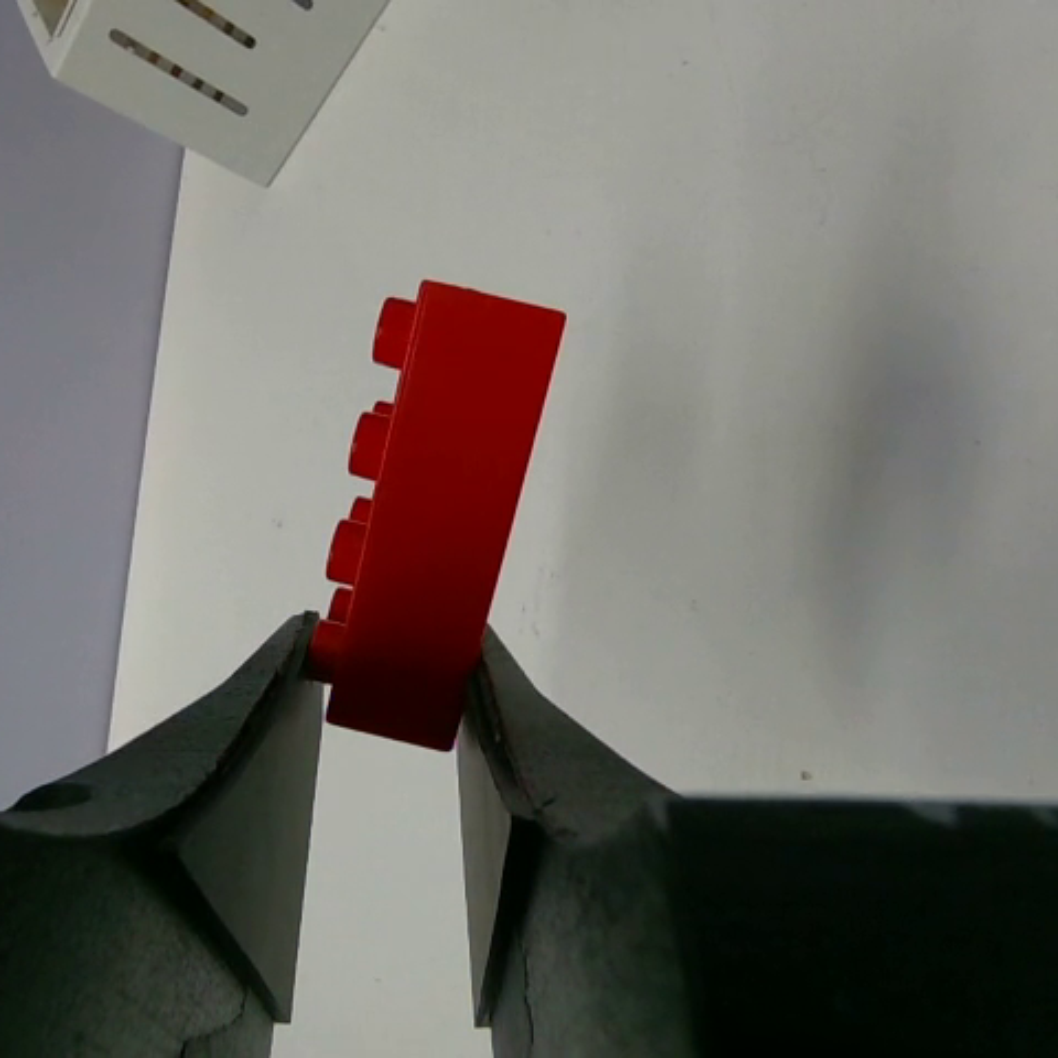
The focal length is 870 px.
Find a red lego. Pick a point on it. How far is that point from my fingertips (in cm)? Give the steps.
Where the fingertips would meet: pixel (390, 637), depth ≈ 14.9 cm
Red lego: pixel (444, 452), depth ≈ 11.4 cm
Forward = object depth − fingertip depth = 11.4 − 14.9 = -3.5 cm
Right of the fingertips ≈ 0.8 cm
Down from the fingertips ≈ -2.8 cm
Straight-line distance = √(forward² + right² + down²) = √((-3.5)² + 0.8² + (-2.8)²) = 4.6 cm
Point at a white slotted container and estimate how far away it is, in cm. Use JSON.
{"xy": [230, 78], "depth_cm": 43.8}
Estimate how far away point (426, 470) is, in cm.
11.5
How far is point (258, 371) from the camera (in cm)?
47.8
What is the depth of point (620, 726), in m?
0.307
